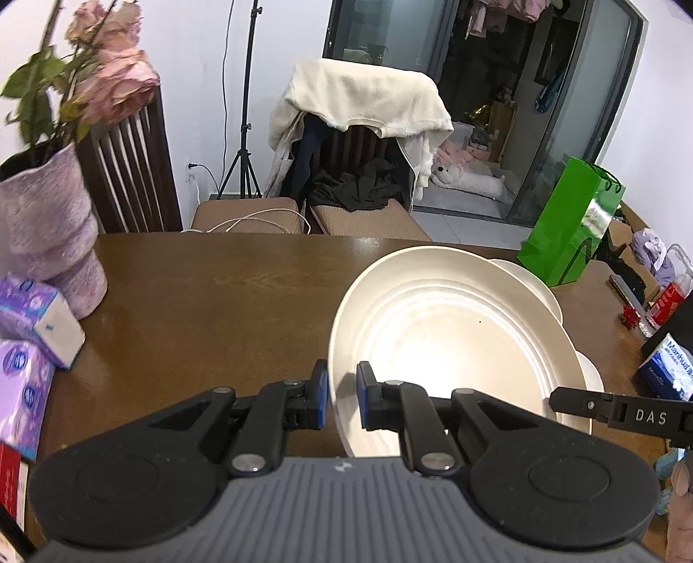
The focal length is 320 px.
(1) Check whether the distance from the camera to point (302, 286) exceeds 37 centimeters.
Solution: Yes.
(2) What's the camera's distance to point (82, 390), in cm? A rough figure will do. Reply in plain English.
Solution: Point (82, 390) sits 29 centimeters from the camera.
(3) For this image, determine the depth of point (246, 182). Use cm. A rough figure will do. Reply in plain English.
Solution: The distance between the lens and point (246, 182) is 154 centimeters.
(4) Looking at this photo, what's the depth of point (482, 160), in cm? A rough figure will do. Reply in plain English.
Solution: The camera sees point (482, 160) at a depth of 331 centimeters.
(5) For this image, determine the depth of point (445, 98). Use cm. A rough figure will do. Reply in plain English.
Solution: The z-distance from the camera to point (445, 98) is 315 centimeters.
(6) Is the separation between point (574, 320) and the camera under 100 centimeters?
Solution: Yes.
